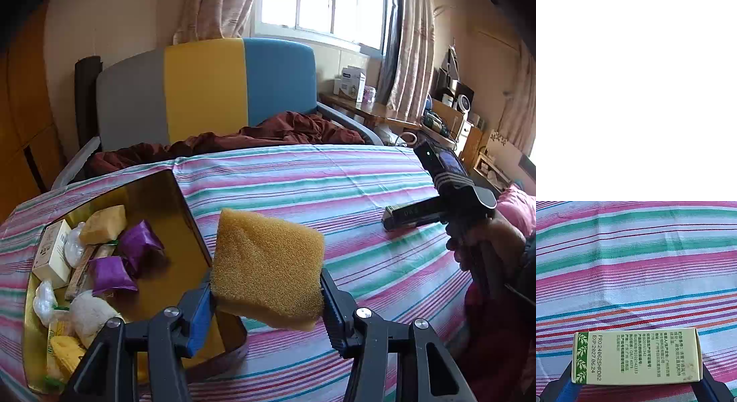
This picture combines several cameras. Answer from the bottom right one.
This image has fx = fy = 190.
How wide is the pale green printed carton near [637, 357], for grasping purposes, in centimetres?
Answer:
3.0 cm
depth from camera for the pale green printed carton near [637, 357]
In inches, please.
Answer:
3.8 in
